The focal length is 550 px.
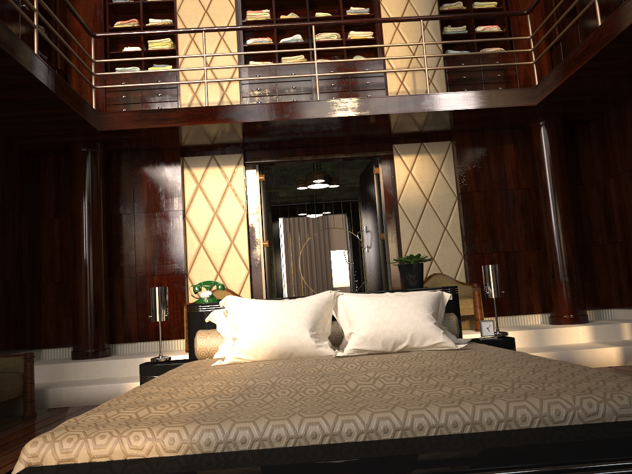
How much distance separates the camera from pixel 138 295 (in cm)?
515

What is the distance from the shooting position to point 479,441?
106 centimetres

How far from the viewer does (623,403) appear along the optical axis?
1164 mm

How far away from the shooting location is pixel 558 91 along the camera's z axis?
4478mm

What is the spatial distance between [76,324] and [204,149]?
79.1 inches

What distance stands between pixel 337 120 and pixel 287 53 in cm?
157

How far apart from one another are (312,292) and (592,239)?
339 centimetres

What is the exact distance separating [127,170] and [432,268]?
3.11m

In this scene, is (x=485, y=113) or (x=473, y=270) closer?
(x=485, y=113)

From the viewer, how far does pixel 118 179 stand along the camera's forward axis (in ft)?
17.3

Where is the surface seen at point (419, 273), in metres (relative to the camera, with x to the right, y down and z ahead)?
(0.60, 0.21, 3.15)

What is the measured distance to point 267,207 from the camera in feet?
23.3

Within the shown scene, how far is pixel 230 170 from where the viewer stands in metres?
5.41

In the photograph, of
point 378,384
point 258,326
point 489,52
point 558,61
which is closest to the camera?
point 378,384

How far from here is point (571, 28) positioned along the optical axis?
556 cm

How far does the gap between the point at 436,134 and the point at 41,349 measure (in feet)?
14.1

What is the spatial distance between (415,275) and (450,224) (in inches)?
93.9

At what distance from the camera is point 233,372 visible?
2004 millimetres

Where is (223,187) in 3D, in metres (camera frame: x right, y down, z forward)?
(-0.91, -0.49, 5.38)

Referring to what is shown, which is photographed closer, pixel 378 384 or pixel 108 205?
pixel 378 384

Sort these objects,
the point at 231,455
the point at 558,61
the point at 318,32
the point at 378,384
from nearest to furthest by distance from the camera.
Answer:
the point at 231,455
the point at 378,384
the point at 558,61
the point at 318,32

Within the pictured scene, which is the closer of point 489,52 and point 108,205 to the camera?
point 489,52

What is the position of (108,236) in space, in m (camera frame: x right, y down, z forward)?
(-1.98, -0.01, 5.21)
